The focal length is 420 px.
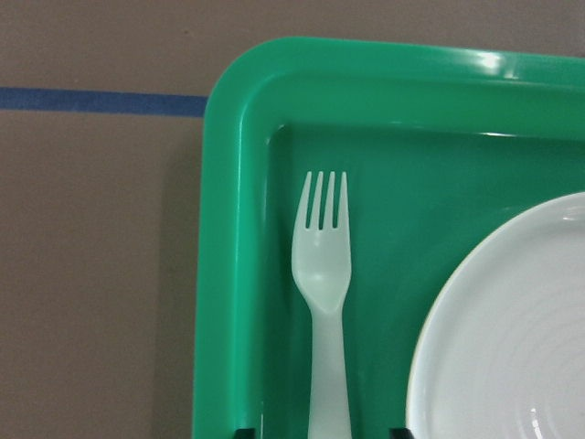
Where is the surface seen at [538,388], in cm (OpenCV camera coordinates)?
(11.5, 7.8, 19.7)

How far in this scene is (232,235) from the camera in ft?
0.55

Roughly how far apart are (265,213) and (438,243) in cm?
8.3

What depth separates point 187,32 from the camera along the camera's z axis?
0.21 meters

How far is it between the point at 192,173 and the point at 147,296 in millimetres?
62

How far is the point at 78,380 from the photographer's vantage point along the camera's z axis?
0.19 metres

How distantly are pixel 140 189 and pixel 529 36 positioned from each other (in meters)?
0.21

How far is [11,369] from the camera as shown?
0.19 meters

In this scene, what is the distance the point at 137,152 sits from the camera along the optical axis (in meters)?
0.20

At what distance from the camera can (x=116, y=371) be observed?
0.19 m

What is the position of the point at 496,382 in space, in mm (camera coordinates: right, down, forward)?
(94, 75, 196)

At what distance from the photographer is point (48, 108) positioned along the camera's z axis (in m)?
0.20

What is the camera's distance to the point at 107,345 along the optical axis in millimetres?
195

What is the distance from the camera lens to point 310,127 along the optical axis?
20.0 cm

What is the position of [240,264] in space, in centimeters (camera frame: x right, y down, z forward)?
(-2.1, 1.8, 17.3)

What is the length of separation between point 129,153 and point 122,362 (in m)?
0.10

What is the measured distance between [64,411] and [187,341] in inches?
2.45

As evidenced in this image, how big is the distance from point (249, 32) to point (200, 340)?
0.487 feet
